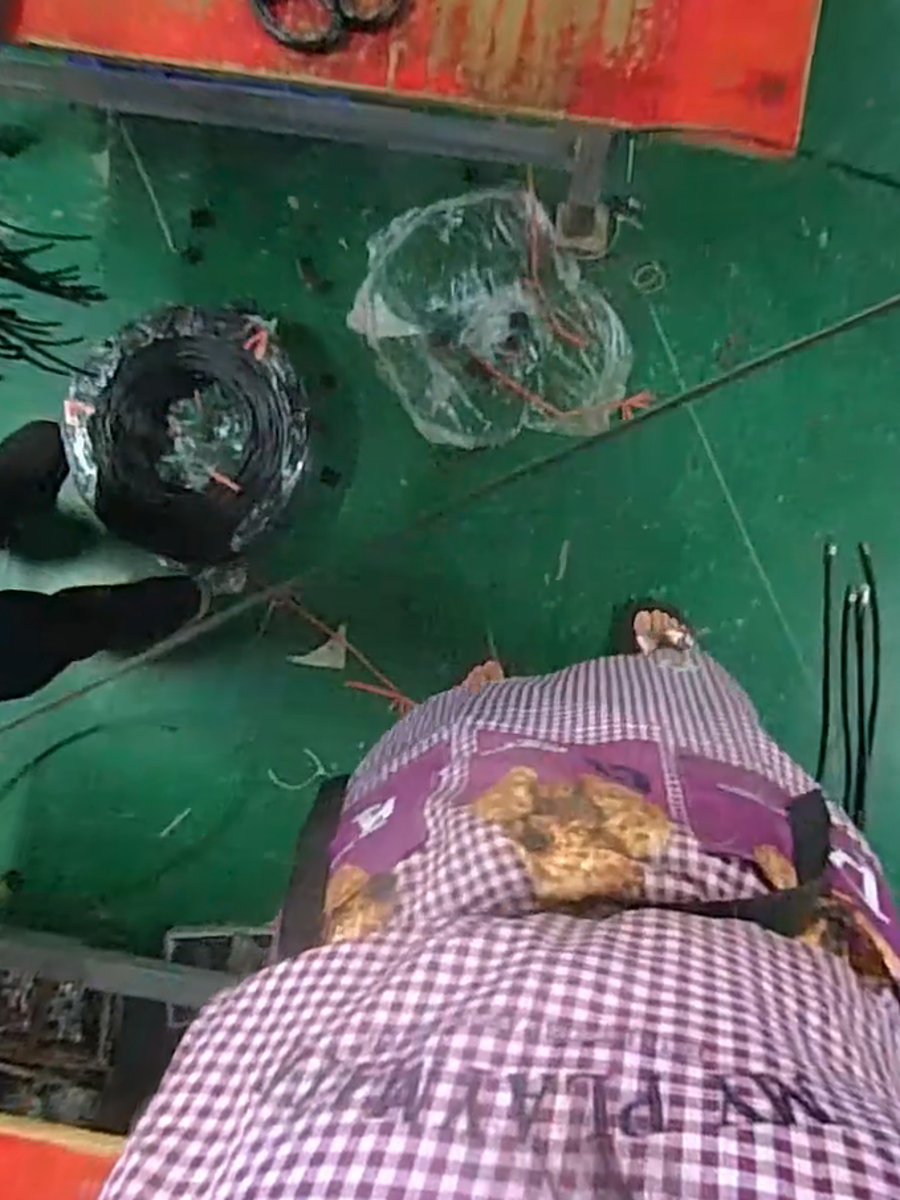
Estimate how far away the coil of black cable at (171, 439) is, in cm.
130.8
